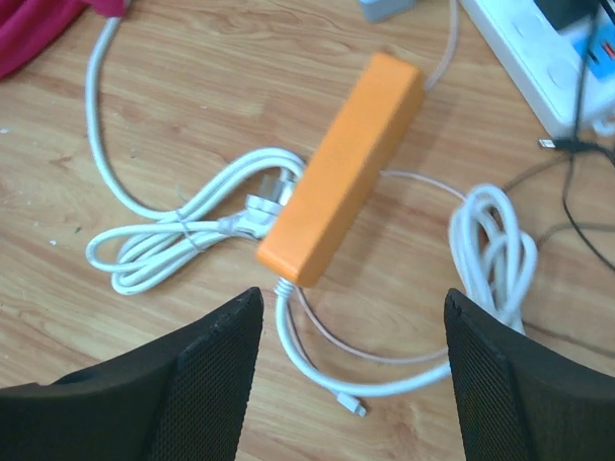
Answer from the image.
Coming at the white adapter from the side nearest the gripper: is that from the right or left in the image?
left
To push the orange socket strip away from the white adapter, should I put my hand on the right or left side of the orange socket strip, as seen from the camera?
right
